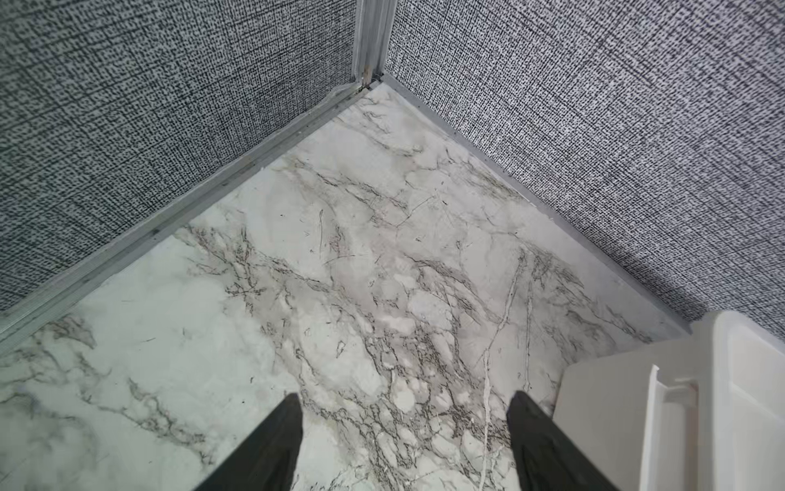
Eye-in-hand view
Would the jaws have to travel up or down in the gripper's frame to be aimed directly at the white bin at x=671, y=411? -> down
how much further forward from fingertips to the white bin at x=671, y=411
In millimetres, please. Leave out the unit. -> 58
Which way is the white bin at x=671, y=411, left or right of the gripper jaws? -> right
